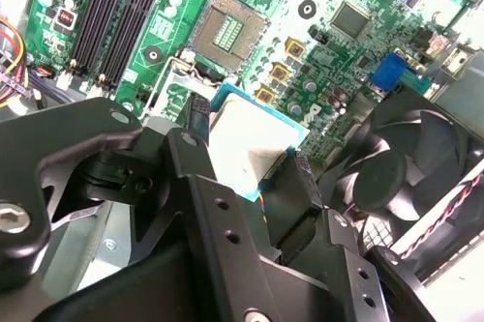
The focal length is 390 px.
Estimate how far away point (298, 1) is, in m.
0.244
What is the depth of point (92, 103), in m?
0.106
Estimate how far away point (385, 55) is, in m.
0.265
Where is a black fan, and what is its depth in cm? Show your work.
Location: (408, 155)
Endpoints: (367, 215), (448, 116)
Size in pixels = sqrt((448 - 367)^2 + (215 - 116)^2) = 128 px
Physical size ≈ 6.4 cm
Depth = focal length * physical size / size in pixels = 390 * 6.4 / 128 = 19.5 cm
